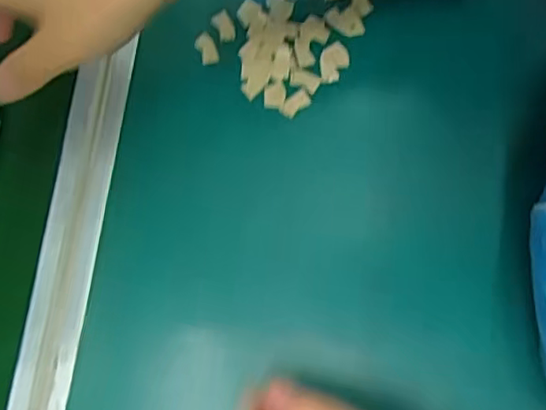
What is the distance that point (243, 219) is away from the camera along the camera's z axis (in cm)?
67.5

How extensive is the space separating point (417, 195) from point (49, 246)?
1.374ft

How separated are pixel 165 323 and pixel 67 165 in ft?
1.154

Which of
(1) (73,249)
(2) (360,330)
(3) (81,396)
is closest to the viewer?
(1) (73,249)

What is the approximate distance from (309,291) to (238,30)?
1.294 ft

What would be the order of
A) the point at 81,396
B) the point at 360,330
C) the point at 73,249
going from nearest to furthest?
1. the point at 73,249
2. the point at 81,396
3. the point at 360,330

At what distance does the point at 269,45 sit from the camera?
1.353 feet

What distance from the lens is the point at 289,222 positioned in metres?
0.690

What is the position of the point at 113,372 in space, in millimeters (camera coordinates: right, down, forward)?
(-180, 189, 692)

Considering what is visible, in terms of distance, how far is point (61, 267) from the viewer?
1.296 ft

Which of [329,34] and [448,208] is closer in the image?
[329,34]

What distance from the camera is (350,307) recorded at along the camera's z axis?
0.745 metres

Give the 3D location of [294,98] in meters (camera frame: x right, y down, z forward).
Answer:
(0.014, -0.071, 0.408)

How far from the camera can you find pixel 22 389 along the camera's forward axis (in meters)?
0.384

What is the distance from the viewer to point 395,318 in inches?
29.43

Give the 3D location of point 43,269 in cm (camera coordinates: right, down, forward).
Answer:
(-14.6, 4.1, 39.2)

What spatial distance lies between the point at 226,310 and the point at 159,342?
8.5 cm

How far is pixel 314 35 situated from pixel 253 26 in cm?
4.3

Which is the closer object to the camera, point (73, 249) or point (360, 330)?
point (73, 249)

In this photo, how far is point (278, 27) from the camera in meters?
0.415

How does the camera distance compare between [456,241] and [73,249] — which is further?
[456,241]

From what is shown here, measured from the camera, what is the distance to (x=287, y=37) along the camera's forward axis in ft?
1.357

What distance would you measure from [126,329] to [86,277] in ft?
0.999
